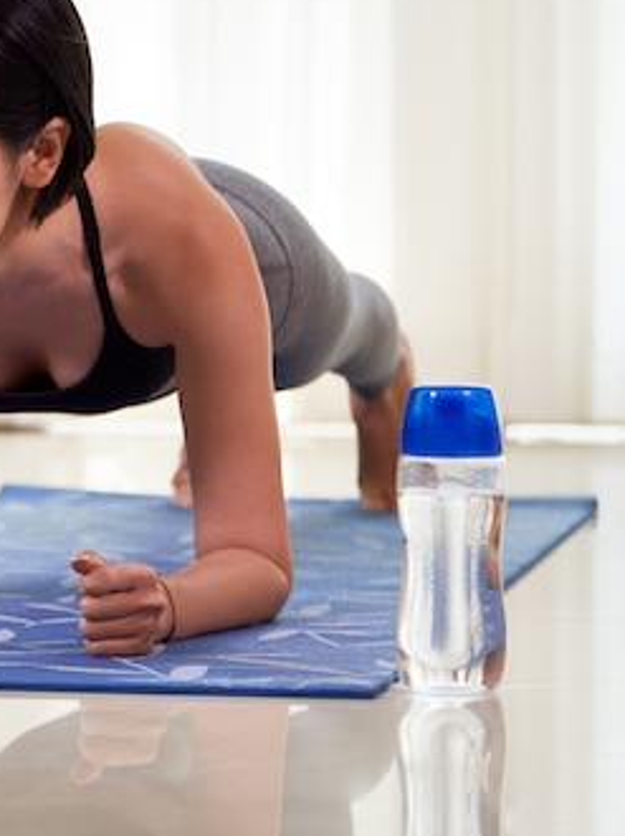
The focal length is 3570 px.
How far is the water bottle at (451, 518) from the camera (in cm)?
256.6
